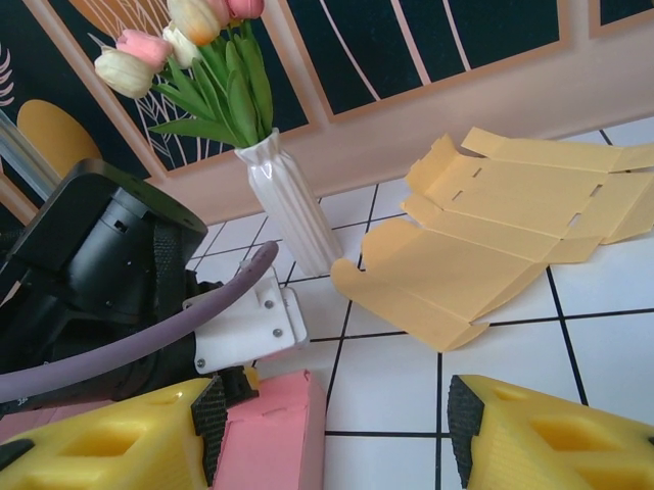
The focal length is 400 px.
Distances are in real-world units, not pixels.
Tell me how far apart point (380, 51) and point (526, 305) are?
386mm

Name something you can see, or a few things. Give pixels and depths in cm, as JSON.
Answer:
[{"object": "box", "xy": [271, 430], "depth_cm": 36.1}]

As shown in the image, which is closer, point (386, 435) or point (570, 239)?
point (386, 435)

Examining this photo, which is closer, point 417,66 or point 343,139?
point 417,66

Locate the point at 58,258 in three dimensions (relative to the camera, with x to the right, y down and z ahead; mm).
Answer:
(-122, 4, 182)

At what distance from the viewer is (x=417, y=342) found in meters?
0.37

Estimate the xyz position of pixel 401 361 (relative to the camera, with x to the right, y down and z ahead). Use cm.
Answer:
(6.7, 10.1, 36.3)

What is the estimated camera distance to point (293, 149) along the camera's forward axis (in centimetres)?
67.0

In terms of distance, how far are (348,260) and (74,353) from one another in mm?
313

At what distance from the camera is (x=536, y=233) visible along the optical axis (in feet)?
1.35

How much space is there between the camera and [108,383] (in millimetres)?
214

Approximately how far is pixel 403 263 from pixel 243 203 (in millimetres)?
409

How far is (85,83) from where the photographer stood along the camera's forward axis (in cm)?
68.0

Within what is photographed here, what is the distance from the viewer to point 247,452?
0.35 meters

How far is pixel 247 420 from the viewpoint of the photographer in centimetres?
37.5

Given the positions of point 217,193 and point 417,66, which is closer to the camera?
point 417,66

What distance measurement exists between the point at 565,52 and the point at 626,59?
0.230 ft

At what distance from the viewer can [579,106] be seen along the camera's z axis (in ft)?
1.74
